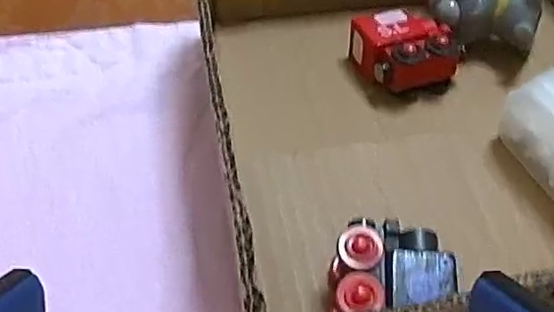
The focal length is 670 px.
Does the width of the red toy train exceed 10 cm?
no
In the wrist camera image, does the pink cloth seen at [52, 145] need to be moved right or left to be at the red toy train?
right
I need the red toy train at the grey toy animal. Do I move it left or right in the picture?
right
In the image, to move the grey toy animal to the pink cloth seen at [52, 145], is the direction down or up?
down
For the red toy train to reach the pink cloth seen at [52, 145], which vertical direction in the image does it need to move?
down
